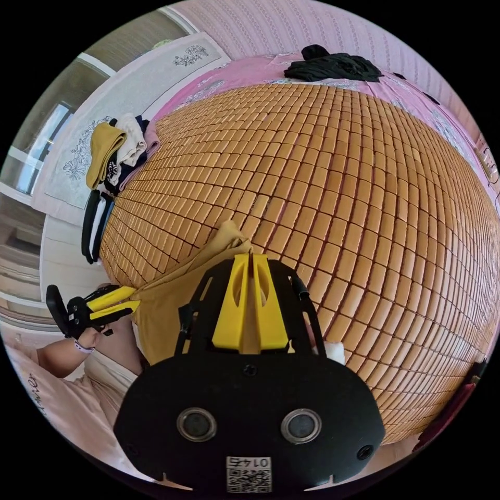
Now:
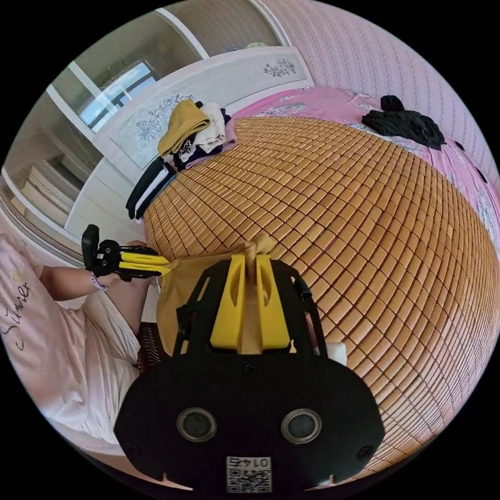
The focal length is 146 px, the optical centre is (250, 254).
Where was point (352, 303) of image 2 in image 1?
[331, 272]
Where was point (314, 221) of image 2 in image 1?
[255, 193]
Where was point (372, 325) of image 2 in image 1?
[362, 289]
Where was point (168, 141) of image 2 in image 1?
[94, 172]
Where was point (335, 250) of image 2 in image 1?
[289, 217]
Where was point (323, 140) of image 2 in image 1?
[246, 105]
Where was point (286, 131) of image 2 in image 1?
[206, 112]
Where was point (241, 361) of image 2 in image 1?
on the gripper
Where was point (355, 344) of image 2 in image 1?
[350, 317]
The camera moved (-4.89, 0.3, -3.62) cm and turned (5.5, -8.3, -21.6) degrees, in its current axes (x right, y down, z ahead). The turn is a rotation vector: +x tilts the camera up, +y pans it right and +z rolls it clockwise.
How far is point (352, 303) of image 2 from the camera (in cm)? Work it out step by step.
In image 1: (331, 272)
Lens distortion: too large to triangulate
Estimated depth ≈ 17.9 cm
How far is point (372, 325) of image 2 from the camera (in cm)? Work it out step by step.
In image 1: (362, 289)
Lens distortion: too large to triangulate
Estimated depth ≈ 15.5 cm
